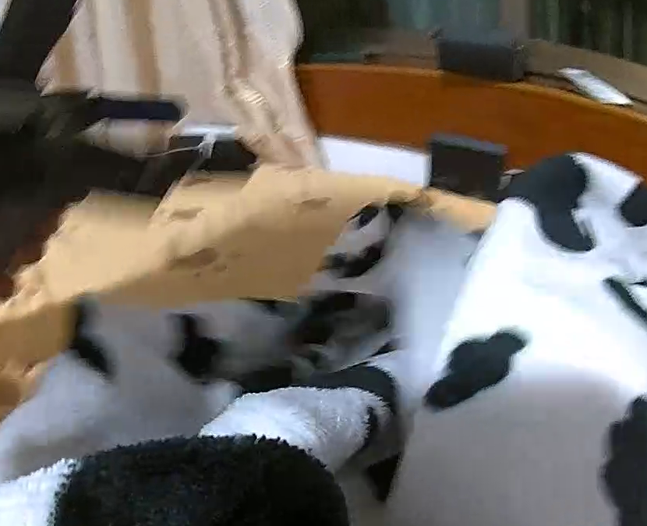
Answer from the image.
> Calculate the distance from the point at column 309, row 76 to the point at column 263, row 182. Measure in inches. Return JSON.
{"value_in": 7.6}
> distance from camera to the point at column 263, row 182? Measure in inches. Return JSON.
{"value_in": 26.5}
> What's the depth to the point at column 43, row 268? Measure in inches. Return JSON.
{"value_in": 17.0}
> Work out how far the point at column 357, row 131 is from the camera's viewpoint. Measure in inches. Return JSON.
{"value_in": 27.5}
